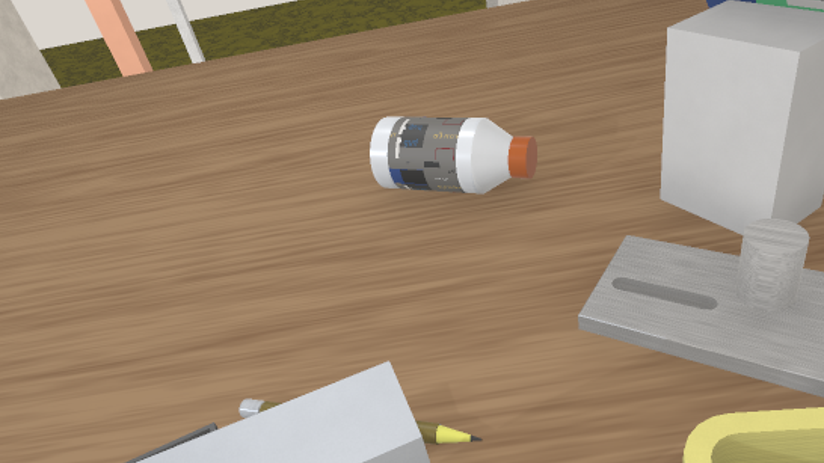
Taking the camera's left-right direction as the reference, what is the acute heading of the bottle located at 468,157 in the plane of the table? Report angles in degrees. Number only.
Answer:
24
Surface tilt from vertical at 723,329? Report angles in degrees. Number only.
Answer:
90
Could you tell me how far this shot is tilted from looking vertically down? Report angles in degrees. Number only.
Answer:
57
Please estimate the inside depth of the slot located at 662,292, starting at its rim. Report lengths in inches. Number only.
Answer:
0.4
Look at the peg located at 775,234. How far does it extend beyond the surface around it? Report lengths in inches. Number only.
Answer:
1.5
